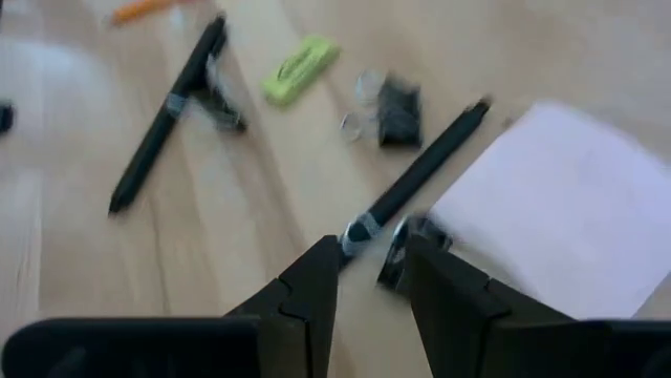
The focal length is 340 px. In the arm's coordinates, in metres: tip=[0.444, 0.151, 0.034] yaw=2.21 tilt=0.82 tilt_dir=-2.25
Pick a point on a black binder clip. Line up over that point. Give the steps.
Black binder clip: at (396, 252)
Where the gripper would land: (384, 270)
Offset right in the image ≈ 0.006 m
Offset up in the image ≈ 0.008 m
Image right, in the arm's axes = (cos(yaw), sin(yaw)) = (cos(2.21), sin(2.21)) = (-0.597, 0.803)
Image up, in the arm's axes = (-sin(yaw), cos(yaw)) = (-0.803, -0.597)
Move = offset right * image right + offset up * image up = 0.006 * (-0.597, 0.803) + 0.008 * (-0.803, -0.597) = (-0.010, 0.000) m
Goal = tip + move = (0.444, 0.151) + (-0.010, 0.000) = (0.434, 0.151) m
Length of the move = sqrt((-0.010)^2 + 0.000^2) = 0.010 m
Lined up before the move (within 0.02 m)? 0.010 < 0.02, so yes
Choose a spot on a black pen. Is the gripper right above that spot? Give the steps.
Black pen: at (420, 172)
Where the gripper would land: (384, 270)
Offset right in the image ≈ 0.019 m
Offset up in the image ≈ 0.043 m
Image right, in the arm's axes = (cos(yaw), sin(yaw)) = (cos(2.21), sin(2.21)) = (-0.597, 0.803)
Image up, in the arm's axes = (-sin(yaw), cos(yaw)) = (-0.803, -0.597)
Move = offset right * image right + offset up * image up = 0.019 * (-0.597, 0.803) + 0.043 * (-0.803, -0.597) = (-0.046, -0.010) m
Goal = tip + move = (0.444, 0.151) + (-0.046, -0.010) = (0.398, 0.141) m
Length of the move = sqrt((-0.046)^2 + (-0.010)^2) = 0.047 m
Lined up (within 0.02 m)? 0.047 >= 0.02, so no
